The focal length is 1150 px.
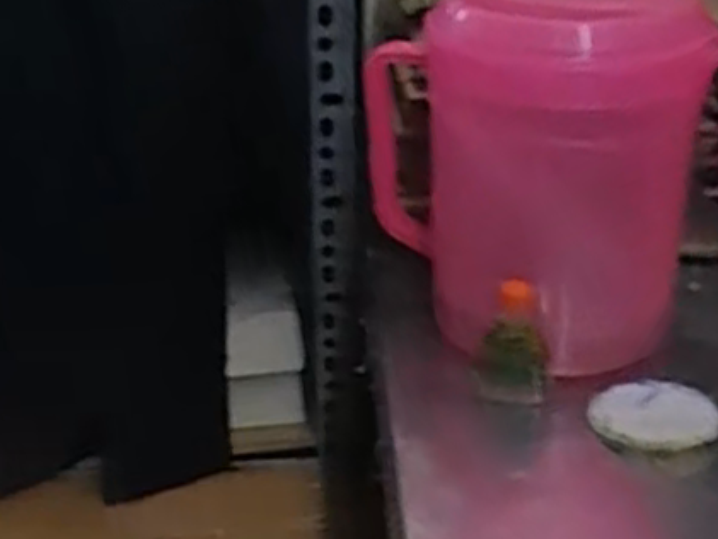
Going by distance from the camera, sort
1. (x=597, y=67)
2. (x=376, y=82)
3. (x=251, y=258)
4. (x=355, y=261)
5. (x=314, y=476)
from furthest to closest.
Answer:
(x=251, y=258)
(x=314, y=476)
(x=355, y=261)
(x=376, y=82)
(x=597, y=67)

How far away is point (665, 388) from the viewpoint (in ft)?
1.868

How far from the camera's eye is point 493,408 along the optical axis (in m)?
0.573

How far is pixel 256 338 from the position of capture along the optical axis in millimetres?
895

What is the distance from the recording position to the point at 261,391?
91.9 centimetres

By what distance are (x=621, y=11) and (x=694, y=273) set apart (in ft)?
0.736

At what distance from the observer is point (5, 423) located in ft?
3.959

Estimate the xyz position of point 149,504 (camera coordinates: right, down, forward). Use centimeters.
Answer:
(-16.1, 18.0, 87.3)

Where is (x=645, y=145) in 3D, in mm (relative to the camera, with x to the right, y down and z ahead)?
(132, -57, 540)

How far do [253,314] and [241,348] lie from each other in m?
0.030

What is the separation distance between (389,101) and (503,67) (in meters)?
0.143

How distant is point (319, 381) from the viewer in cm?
89.1

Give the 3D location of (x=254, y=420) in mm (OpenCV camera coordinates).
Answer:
(-85, 123, 932)

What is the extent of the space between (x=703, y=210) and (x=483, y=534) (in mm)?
514

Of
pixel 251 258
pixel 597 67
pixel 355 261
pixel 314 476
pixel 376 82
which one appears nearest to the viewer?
pixel 597 67

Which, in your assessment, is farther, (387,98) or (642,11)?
(387,98)

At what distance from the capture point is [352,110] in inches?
29.65

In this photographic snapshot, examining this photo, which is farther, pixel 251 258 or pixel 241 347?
pixel 251 258

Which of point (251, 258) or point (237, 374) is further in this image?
point (251, 258)

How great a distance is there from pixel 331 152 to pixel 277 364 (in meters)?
0.196

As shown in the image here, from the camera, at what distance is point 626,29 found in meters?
0.524

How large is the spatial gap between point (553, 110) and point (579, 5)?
0.054 m

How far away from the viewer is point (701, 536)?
0.495 metres
